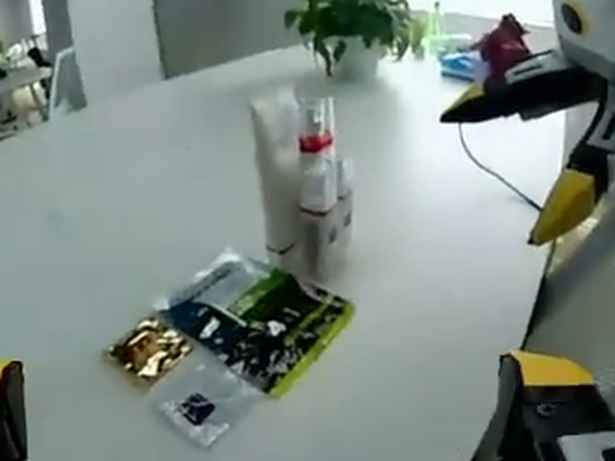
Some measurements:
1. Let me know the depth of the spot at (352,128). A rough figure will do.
74 centimeters
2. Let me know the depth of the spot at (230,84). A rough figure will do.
108 centimeters
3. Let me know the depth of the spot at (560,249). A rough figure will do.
38 centimeters
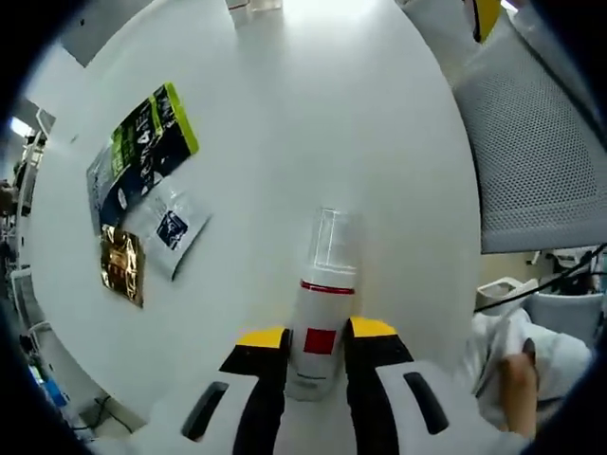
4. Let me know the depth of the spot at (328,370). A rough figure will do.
9 centimeters
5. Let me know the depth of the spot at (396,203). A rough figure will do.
13 centimeters
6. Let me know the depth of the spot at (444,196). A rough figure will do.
13 centimeters
